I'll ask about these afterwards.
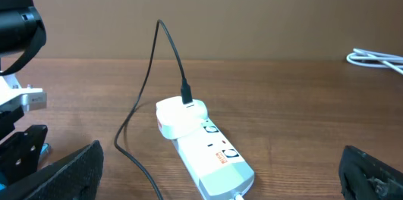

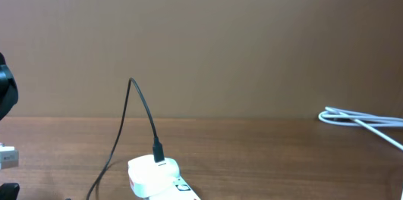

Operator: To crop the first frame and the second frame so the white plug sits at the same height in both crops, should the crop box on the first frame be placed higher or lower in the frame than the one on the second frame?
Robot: higher
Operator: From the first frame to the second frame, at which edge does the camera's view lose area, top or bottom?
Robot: bottom
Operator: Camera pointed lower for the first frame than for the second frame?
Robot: yes
